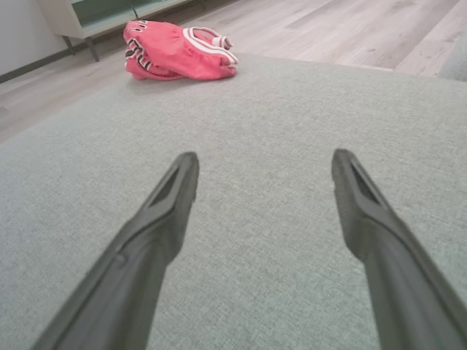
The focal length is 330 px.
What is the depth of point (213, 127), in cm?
33.4
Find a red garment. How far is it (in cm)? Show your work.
Location: (175, 52)
Edges: (127, 49), (232, 54)
Size in pixels = sqrt((232 - 127)^2 + (54 - 49)^2) = 105 px
Real size: about 15.5 cm
Distance from the camera = focal length * real size / size in pixels = 330 * 15.5 / 105 = 48.7 cm
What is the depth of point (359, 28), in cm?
163.0
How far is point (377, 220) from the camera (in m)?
0.079
